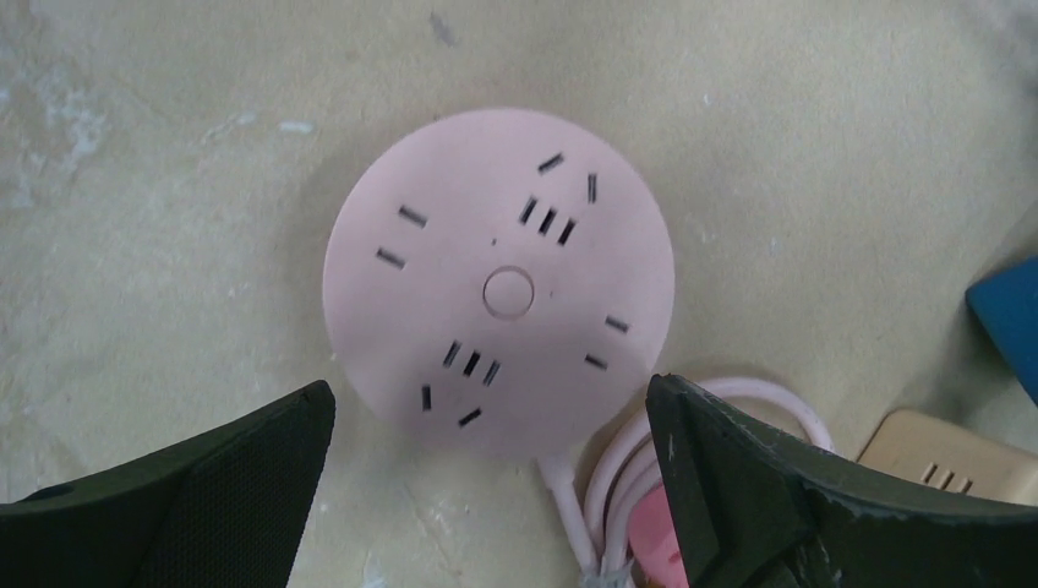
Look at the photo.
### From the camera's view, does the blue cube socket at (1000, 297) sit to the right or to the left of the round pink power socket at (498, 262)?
right

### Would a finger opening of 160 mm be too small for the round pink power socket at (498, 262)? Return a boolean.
false

